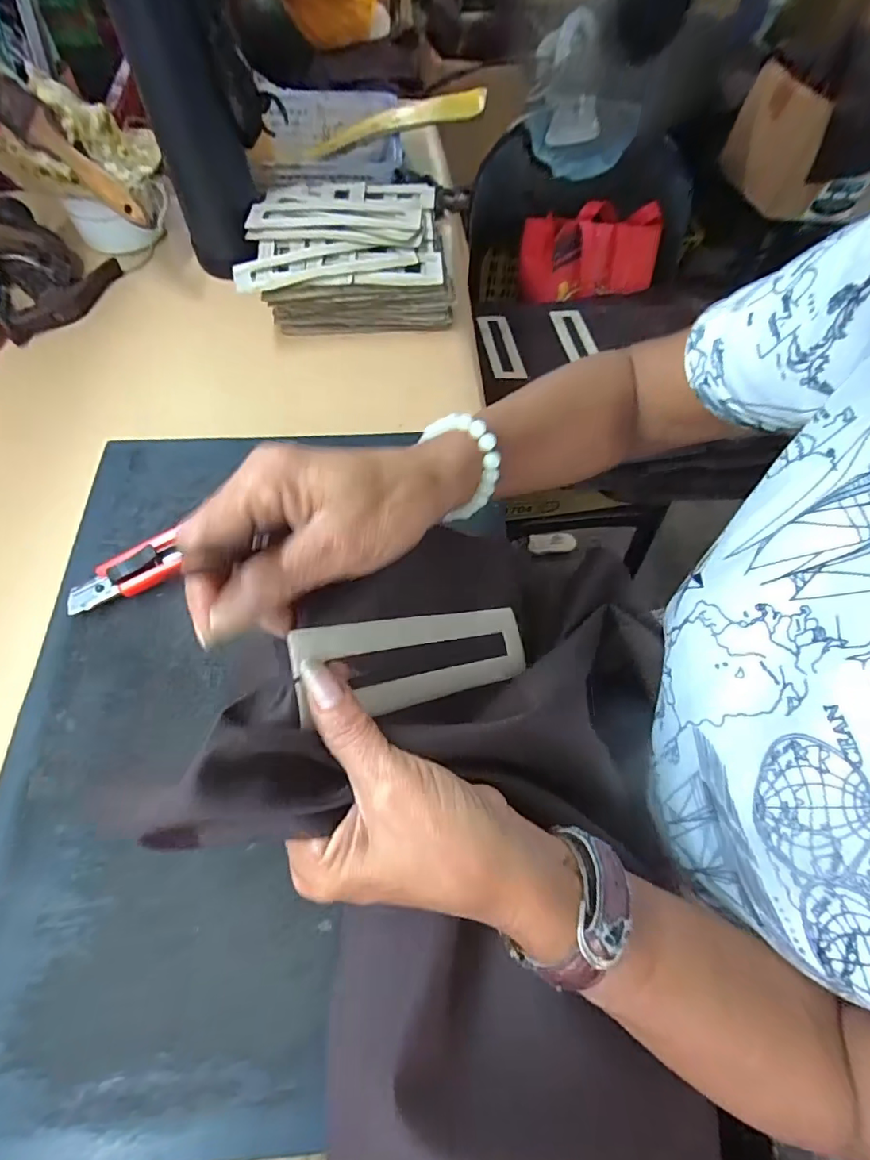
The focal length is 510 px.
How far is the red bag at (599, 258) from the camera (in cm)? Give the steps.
Endpoints: (519, 258), (661, 241)
True size: about 24.1 cm
Size in pixels = sqrt((661 - 519)^2 + (258 - 241)^2) = 143 px
Depth = focal length * true size / size in pixels = 510 * 24.1 / 143 = 86.0 cm
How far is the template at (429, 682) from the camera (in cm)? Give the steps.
Endpoints: (293, 679), (523, 646)
True size: about 11.4 cm
Size in pixels = sqrt((523 - 293)^2 + (679 - 646)^2) = 232 px
Depth = focal length * true size / size in pixels = 510 * 11.4 / 232 = 25.1 cm
